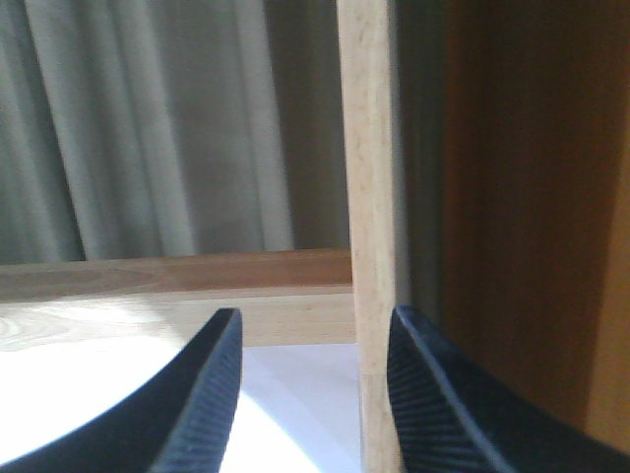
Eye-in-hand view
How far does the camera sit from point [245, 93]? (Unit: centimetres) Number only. 58.4
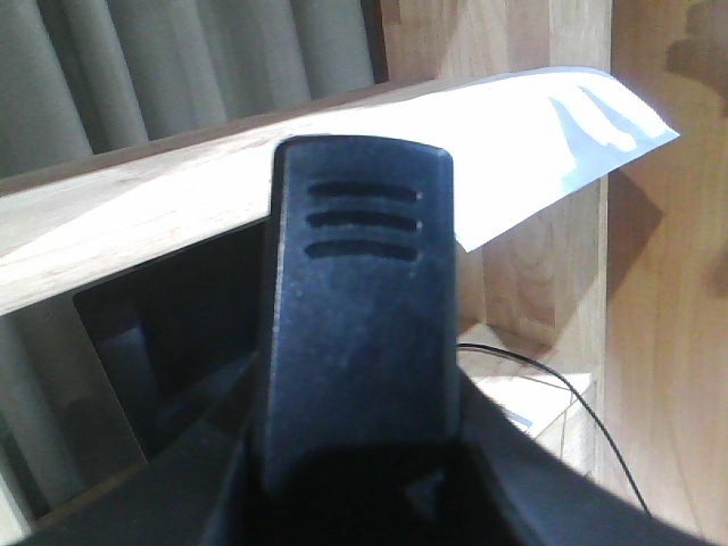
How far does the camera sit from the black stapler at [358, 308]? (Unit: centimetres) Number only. 8.2
